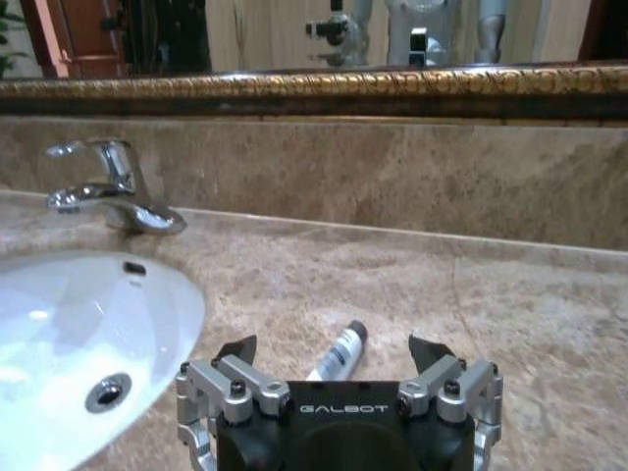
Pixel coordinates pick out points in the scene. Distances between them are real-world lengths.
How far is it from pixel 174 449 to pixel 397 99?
0.39 meters

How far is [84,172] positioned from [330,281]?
558 millimetres

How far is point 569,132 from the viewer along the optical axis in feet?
1.31

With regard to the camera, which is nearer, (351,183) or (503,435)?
(503,435)

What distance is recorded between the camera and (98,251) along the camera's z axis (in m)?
0.53

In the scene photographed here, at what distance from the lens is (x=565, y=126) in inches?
15.82

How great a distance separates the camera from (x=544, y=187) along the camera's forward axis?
0.43 m

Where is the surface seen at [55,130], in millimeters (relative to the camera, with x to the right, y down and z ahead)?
(-523, -167, 630)

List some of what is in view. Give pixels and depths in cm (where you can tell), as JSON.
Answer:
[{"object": "dark cap", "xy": [359, 329], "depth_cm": 30.5}, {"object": "white basin", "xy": [59, 324]}]

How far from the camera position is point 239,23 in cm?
219.3

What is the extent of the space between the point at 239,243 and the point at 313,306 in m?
0.18

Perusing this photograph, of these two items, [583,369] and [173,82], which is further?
[173,82]

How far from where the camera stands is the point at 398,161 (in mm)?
465

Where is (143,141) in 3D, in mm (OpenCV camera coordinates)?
(-314, -136, 571)

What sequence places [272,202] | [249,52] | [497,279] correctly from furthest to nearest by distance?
[249,52], [272,202], [497,279]

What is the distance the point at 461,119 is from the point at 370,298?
224 millimetres

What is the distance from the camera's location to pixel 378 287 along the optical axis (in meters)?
0.39

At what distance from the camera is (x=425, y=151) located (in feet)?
1.48
